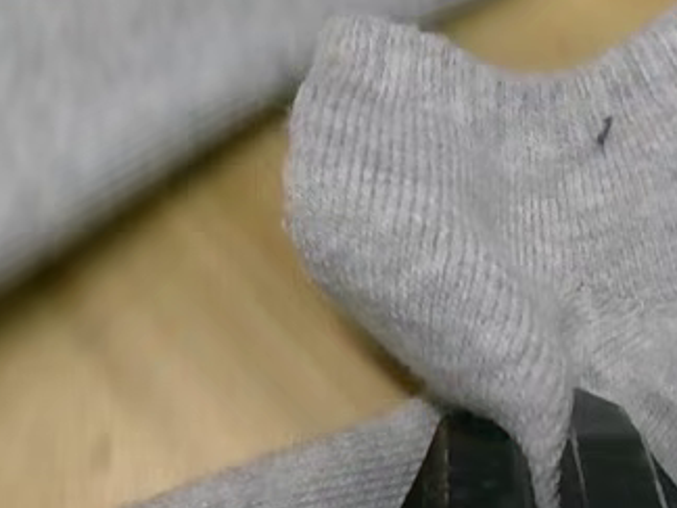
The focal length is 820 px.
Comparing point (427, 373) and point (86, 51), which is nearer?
point (427, 373)

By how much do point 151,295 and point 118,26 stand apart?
0.133 ft

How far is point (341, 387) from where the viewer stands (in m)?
0.115

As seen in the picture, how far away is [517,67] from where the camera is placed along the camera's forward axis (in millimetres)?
138

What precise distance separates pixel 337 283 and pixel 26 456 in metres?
0.053

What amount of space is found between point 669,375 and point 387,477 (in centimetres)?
3.7

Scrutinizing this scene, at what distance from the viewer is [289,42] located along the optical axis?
0.127 metres

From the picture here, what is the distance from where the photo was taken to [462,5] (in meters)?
0.140

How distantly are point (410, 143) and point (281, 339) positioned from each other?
3.5 cm

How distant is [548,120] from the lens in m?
0.118

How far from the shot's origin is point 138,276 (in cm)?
12.5

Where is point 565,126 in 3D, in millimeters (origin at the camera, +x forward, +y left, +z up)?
(117, -33, 19)

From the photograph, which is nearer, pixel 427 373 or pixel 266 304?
pixel 427 373

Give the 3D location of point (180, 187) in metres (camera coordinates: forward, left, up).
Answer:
(0.129, 0.023, 0.010)

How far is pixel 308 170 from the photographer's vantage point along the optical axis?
0.318ft

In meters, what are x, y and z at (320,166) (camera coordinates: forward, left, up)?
(0.097, 0.002, 0.010)

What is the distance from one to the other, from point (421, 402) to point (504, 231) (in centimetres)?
2.4

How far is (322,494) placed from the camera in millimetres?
91

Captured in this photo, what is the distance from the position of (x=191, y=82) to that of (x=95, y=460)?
0.054 meters

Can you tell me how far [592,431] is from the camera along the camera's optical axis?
0.076 m

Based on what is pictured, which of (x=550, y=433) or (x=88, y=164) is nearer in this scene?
(x=550, y=433)
